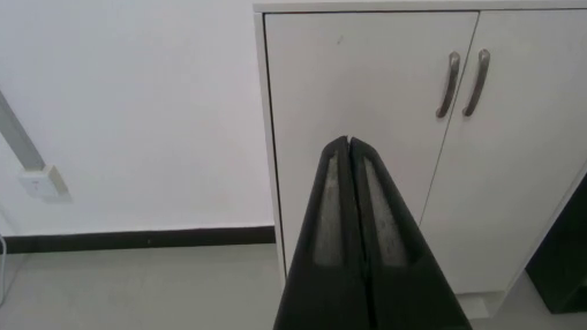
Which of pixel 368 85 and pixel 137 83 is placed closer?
pixel 368 85

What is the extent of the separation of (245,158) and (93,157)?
1.275 ft

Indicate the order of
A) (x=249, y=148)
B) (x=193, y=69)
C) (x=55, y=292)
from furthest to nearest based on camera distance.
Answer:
(x=55, y=292) > (x=249, y=148) > (x=193, y=69)

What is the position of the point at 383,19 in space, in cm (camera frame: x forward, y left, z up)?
(47.0, -11.3, 18.5)

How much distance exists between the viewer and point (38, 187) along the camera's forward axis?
1.032 metres

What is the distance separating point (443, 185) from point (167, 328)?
0.845 m

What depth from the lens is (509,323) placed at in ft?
3.375

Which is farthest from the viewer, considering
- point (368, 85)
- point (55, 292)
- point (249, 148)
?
point (55, 292)

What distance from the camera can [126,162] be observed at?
101.8cm

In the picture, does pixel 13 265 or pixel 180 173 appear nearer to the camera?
pixel 180 173

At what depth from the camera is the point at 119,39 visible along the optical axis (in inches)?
31.71

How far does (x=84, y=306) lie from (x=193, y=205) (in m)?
0.420

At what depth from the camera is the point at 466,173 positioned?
65.6 cm

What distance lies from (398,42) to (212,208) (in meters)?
0.810

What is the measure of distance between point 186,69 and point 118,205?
0.512 m

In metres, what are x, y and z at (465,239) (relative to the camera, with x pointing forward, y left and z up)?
(0.787, -0.370, -0.161)

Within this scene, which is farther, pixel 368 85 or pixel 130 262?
pixel 130 262

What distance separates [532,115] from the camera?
1.888 ft

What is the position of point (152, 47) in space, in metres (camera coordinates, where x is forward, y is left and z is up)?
(0.818, 0.301, 0.250)

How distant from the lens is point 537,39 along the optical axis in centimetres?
49.3

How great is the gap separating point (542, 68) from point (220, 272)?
3.250 feet

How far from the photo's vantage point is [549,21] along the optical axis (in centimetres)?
47.5

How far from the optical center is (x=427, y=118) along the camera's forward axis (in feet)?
1.882
